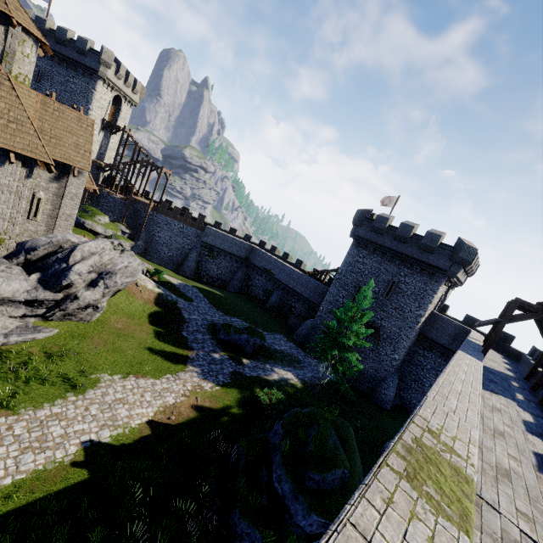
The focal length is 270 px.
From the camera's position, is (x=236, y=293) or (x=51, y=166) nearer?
(x=51, y=166)

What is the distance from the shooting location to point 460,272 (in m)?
26.2

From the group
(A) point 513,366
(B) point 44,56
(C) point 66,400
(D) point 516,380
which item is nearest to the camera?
(C) point 66,400

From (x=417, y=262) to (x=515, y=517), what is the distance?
2386cm

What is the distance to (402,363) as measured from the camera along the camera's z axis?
28.8 metres

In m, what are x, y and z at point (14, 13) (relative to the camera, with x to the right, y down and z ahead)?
(-13.29, -13.38, 14.06)

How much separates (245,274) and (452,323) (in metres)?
29.3

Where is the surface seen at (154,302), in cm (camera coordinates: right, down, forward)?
(-1030, 273, 2397)

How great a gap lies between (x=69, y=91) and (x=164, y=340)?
122ft

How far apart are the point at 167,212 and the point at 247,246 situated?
44.8ft

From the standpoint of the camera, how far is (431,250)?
25.0 metres

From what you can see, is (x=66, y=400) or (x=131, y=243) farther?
(x=131, y=243)

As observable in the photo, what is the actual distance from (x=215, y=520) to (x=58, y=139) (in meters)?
22.2

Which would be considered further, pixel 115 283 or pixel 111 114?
pixel 111 114

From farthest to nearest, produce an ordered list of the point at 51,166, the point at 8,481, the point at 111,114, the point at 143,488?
1. the point at 111,114
2. the point at 51,166
3. the point at 143,488
4. the point at 8,481

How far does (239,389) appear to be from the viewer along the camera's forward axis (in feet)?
64.2

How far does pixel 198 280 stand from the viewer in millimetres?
44688

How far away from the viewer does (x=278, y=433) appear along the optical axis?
1462cm

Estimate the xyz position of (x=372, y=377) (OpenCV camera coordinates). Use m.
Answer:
(10.28, 10.80, 27.75)

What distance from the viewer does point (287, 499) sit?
11211 mm

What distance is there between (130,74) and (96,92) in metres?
6.49

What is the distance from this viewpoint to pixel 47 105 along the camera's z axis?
16.6 metres

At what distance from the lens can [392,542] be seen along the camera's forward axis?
227cm
